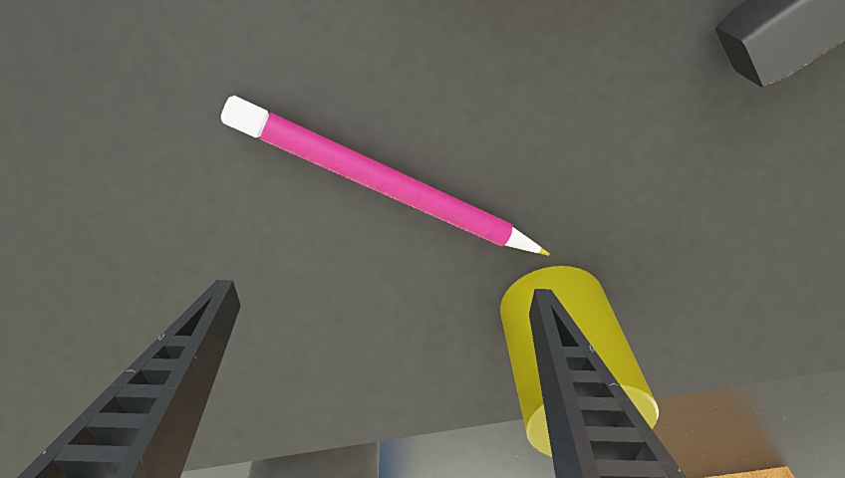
From the end effector fingertips to the cylinder near <594, 325> it is 3 inches.
The straight-line distance between the gripper tips and the point at <78, 329> is 6 inches.
Lining my fingers up with the point at <28, 138> takes a sideways move of 4 inches left.
The z-distance from the camera to the pen near <371, 173> is 6 inches.
